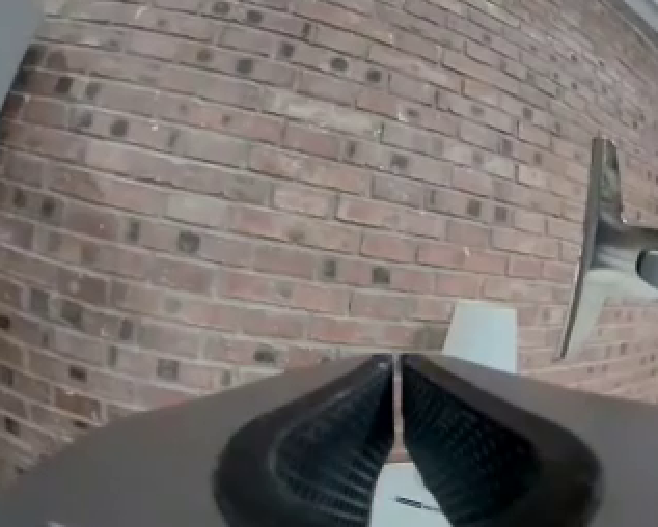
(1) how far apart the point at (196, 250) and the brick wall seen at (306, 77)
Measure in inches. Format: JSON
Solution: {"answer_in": 15}
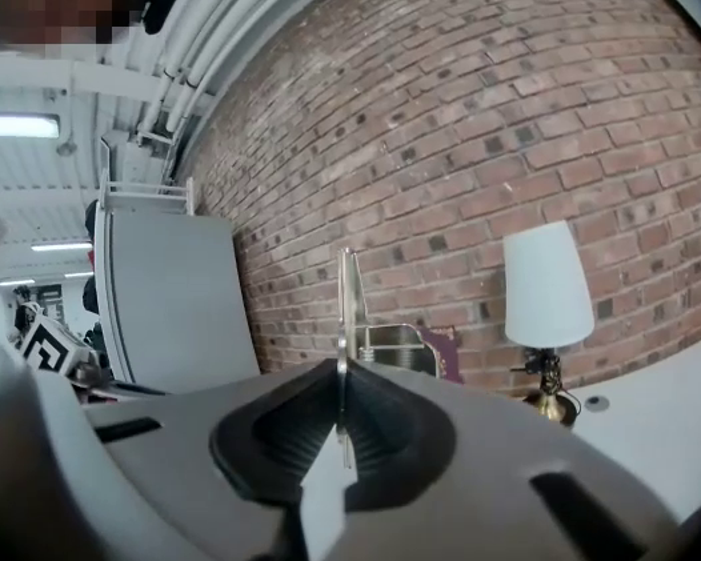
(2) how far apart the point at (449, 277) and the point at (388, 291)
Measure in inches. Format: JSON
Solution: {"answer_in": 6}
